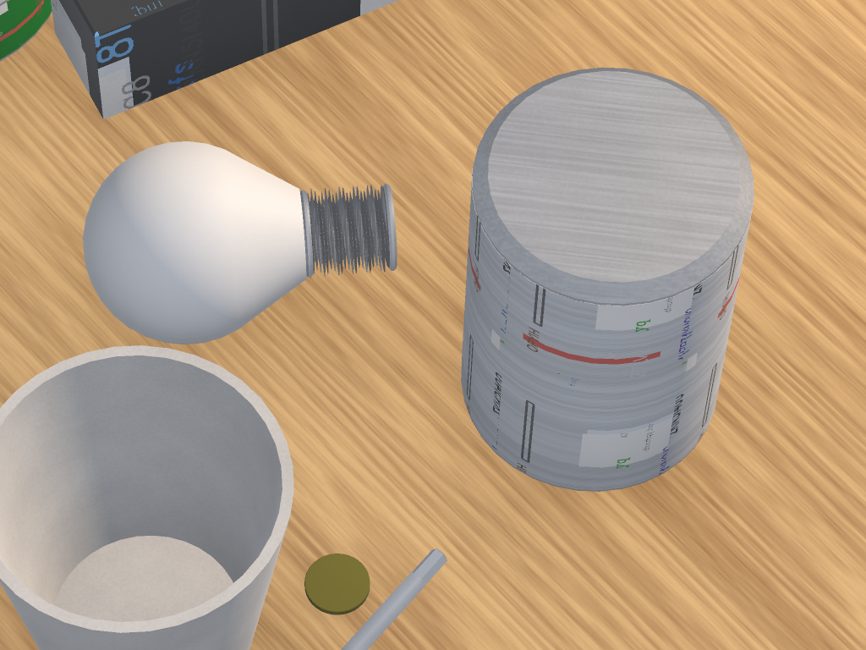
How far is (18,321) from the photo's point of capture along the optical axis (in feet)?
3.226

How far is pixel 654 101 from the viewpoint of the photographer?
2.934 feet

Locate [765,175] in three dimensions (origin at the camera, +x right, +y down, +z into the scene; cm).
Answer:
(10.0, -4.5, 101.5)

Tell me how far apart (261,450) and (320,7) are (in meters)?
0.194

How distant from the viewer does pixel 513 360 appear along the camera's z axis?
90.9 cm

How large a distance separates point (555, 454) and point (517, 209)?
0.302 ft

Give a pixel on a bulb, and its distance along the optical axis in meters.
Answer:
(218, 239), 0.938 meters

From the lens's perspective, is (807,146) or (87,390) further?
(807,146)

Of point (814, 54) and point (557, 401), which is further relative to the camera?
point (814, 54)

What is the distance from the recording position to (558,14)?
1.044 m

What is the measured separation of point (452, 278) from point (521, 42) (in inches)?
3.47

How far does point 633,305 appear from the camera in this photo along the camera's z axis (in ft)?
2.846

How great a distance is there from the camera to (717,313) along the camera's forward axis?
897mm

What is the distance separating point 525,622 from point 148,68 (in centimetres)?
20.7

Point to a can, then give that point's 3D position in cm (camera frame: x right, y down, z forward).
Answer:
(602, 276), at (4.3, -1.2, 86.6)

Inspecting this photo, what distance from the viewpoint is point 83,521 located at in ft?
3.047

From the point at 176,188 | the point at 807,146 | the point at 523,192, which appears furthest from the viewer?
the point at 807,146

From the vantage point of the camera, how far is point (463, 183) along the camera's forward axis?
1.011 meters

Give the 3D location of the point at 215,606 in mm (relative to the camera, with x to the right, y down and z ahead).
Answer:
(-55, 70, 846)
